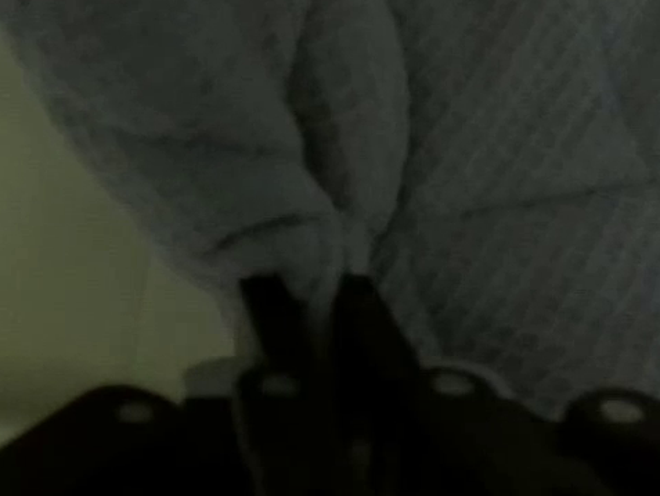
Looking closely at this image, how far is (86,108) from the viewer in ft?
0.497

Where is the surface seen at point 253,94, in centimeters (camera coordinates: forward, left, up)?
(15.5, 1.2, 2.3)

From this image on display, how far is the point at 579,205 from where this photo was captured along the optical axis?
0.190 m

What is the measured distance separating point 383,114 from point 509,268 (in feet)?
0.116

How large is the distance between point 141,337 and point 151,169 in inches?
5.65

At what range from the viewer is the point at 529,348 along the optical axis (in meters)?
0.178

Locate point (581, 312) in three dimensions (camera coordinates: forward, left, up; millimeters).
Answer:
(181, -40, -11)

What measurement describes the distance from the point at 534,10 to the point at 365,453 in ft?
0.319

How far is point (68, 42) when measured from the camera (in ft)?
0.488

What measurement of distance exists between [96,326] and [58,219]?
3.3 centimetres

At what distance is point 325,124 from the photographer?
16.3cm

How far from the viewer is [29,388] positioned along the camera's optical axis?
0.912 ft

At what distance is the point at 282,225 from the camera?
0.505 feet

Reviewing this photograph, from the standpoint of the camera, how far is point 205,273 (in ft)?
0.507

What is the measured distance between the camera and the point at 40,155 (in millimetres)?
281

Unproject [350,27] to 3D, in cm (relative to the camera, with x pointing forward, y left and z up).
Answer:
(16.6, -0.3, 3.5)

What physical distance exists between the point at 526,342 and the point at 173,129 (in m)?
0.070
